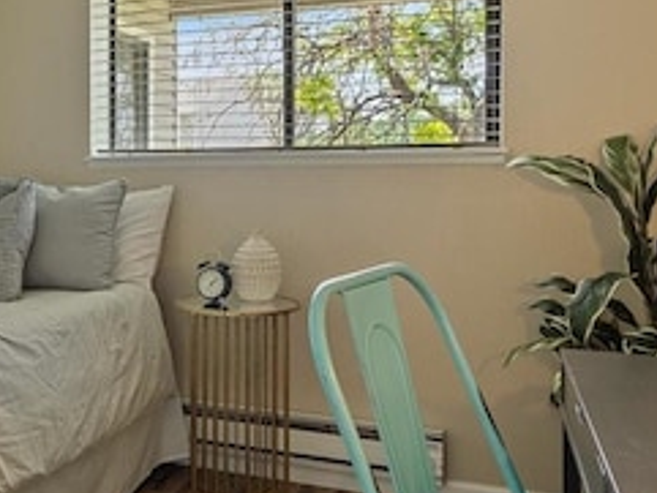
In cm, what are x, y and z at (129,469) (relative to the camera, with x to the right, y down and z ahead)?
(-69, 76, 270)

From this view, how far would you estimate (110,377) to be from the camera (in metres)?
2.44

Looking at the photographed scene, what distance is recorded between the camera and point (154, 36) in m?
3.11

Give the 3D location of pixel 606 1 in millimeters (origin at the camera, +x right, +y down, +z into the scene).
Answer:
(836, -777, 2729)

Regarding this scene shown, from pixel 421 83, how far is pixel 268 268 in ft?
2.78

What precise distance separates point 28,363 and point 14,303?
15.9 inches

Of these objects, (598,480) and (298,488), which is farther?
(298,488)

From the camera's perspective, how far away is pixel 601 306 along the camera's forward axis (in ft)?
7.55

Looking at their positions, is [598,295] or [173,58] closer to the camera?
[598,295]

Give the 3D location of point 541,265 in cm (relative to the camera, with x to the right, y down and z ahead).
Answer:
(65, 5, 281)

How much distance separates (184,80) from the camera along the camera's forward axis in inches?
121

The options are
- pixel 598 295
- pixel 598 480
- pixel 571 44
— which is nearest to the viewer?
pixel 598 480

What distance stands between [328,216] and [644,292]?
0.99m

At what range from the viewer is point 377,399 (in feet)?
3.73

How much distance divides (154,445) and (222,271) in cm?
73

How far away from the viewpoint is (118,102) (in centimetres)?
315

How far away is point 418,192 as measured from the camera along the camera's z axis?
2.88m

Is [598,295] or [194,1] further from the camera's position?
[194,1]

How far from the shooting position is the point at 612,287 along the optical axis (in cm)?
236

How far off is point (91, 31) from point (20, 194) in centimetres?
82

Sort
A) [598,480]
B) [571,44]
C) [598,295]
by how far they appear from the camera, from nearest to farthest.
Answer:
[598,480], [598,295], [571,44]

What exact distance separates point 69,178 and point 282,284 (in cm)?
98

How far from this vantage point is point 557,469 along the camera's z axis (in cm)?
286
